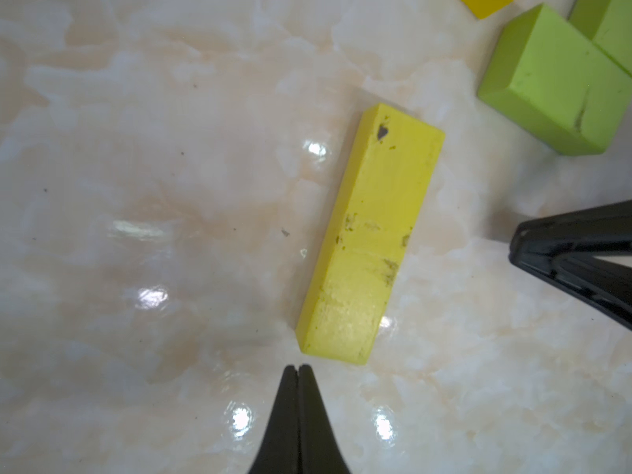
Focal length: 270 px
Q1. How far is it from the fingertips to the bright yellow rectangular block near <398, 145> (centimetres)? Digits only.
A1. 8.5

